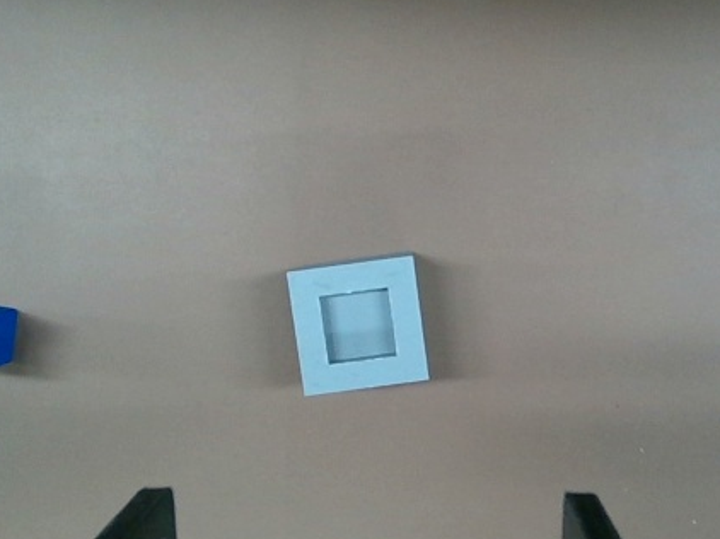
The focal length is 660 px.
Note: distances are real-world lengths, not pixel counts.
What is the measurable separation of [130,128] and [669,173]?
17.53 inches

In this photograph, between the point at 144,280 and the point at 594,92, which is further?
the point at 144,280

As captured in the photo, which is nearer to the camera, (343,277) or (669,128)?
(343,277)

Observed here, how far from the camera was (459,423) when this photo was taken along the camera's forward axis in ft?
1.806

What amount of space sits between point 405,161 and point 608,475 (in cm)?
31.8

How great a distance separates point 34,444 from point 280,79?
366 millimetres

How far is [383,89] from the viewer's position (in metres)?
0.536

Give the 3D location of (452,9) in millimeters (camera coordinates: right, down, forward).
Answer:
(76, -212, 528)

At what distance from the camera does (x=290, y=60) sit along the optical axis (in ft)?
1.769

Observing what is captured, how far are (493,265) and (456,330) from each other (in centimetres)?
6.2

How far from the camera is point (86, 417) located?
0.570 metres

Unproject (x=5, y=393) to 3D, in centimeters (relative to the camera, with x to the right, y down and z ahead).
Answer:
(-29.2, 10.3, 57.3)

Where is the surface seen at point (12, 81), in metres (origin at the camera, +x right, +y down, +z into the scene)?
(-0.279, -0.153, 0.554)

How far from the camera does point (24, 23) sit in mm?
551

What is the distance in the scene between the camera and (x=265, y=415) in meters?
0.560

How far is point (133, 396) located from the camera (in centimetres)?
56.6

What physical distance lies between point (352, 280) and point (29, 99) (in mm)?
311

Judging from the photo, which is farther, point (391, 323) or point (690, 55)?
point (690, 55)

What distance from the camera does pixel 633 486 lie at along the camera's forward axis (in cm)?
54.4

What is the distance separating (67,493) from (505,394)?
1.240 ft

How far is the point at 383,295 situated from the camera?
0.476 meters
